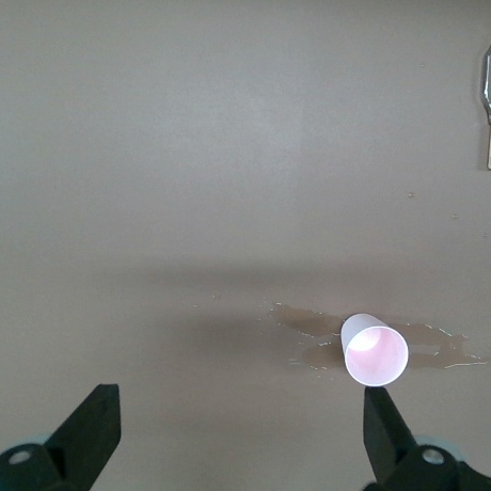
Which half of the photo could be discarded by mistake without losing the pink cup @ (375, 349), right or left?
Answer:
Left.
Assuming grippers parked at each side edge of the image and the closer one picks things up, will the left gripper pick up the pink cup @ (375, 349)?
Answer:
No.
